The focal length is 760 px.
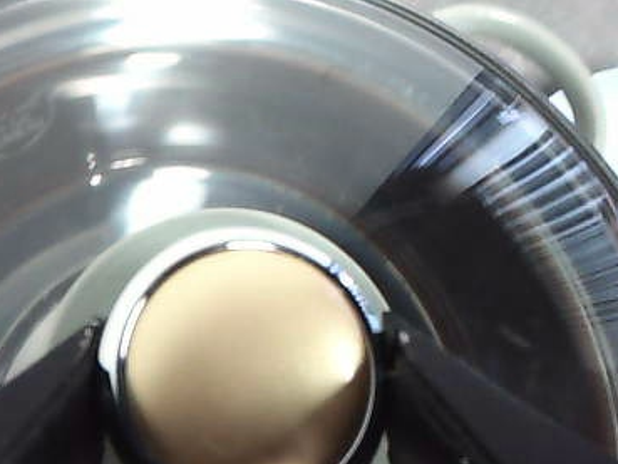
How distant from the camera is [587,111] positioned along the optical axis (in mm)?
245

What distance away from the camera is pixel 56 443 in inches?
4.07

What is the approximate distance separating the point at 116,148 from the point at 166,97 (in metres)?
0.021

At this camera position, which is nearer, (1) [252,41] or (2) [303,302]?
(2) [303,302]

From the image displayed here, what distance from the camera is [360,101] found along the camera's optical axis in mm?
220

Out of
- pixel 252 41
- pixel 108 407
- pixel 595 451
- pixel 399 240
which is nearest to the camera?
pixel 595 451

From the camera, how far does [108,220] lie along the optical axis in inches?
8.76

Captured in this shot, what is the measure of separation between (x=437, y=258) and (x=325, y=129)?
5.1 cm

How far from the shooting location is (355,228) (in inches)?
9.23

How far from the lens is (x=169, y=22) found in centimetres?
20.5

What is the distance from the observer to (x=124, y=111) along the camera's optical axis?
0.696ft

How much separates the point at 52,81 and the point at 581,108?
0.162 metres

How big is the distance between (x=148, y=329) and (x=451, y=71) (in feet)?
0.448

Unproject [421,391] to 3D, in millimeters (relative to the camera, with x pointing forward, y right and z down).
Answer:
(112, 16, 23)

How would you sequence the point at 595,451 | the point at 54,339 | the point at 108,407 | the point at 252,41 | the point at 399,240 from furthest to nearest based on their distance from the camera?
the point at 399,240, the point at 252,41, the point at 54,339, the point at 108,407, the point at 595,451

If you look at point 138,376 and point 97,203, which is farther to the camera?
point 97,203

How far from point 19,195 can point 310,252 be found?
12.6 centimetres

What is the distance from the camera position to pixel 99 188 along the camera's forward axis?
8.66 inches

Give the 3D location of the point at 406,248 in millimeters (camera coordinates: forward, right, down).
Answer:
(234, 29, 5)

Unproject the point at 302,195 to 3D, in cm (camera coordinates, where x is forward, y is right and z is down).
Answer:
(23.2, -0.2, -1.1)

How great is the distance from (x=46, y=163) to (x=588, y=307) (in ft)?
0.505

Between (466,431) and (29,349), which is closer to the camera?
(466,431)

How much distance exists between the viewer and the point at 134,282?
0.374ft
